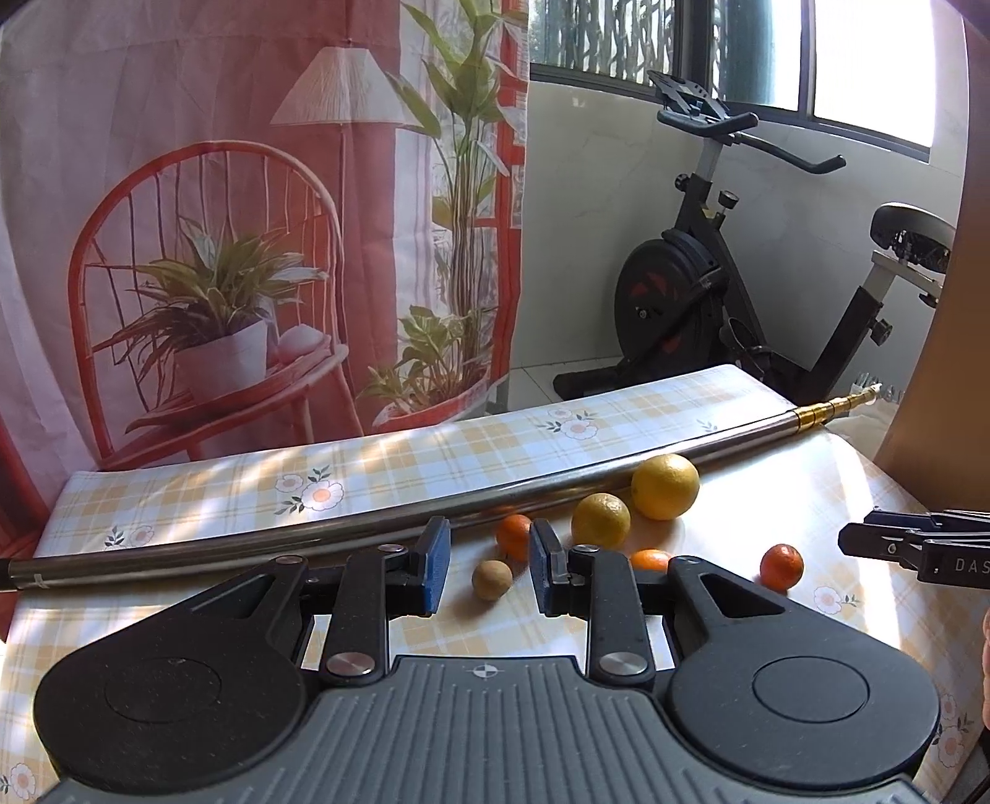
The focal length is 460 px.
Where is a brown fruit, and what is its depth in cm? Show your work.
Location: (492, 580)
Endpoints: (477, 596), (505, 563)
Size in the image = √((505 - 477)² + (596 - 563)²) = 43 px
Actual size ≈ 3.0 cm
Depth = focal length · actual size / size in the image = 460 · 3.0 / 43 = 32.1 cm
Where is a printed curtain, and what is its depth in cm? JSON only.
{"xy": [248, 216], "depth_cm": 49.3}
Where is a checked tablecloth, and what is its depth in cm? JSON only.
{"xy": [774, 445], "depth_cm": 46.2}
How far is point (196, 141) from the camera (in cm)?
38.6
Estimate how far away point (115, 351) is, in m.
0.41
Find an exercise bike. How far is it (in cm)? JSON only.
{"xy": [712, 297], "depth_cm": 108.6}
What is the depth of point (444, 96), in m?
0.66
